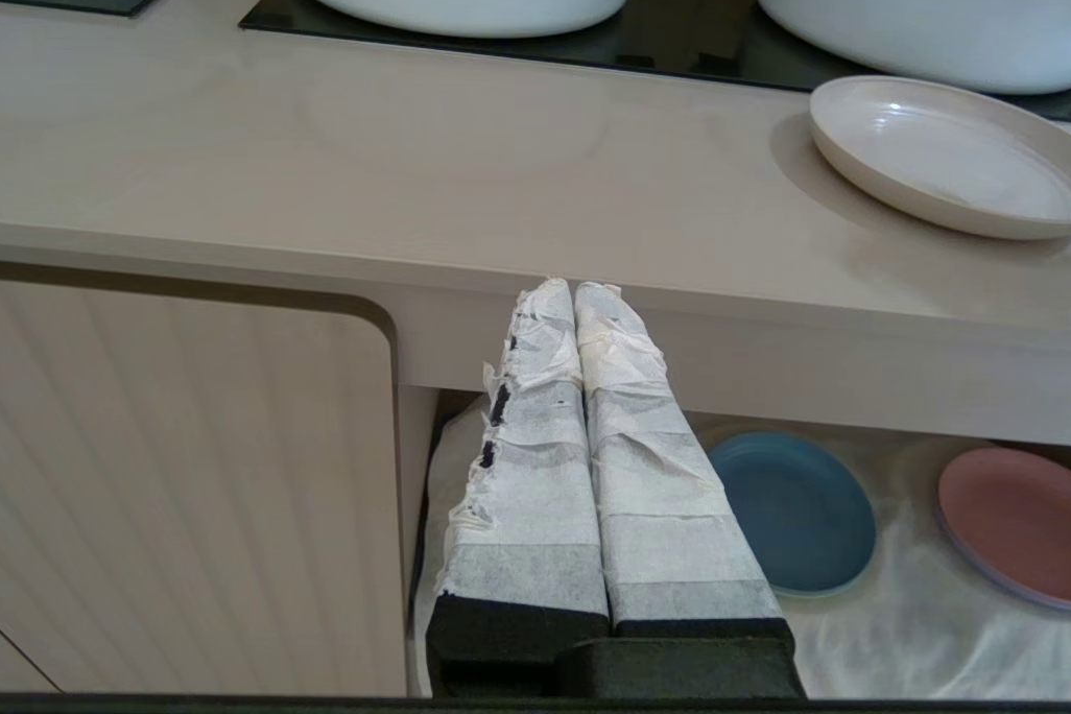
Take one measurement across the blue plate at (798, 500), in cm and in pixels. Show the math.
Physical size ~ 18.3 cm
Edges: (764, 432), (841, 586)
Size in the image = sqrt((841 - 764)**2 + (586 - 432)**2) = 172 px
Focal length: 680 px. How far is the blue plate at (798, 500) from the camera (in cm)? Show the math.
Distance = focal length * physical size / size in the image = 680 * 18.3 / 172 = 72.3 cm
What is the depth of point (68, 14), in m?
0.512
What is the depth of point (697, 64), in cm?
56.0
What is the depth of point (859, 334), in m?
0.371
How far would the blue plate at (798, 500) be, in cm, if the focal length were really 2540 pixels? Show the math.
Distance = focal length * physical size / size in the image = 2540 * 18.3 / 172 = 270.2 cm
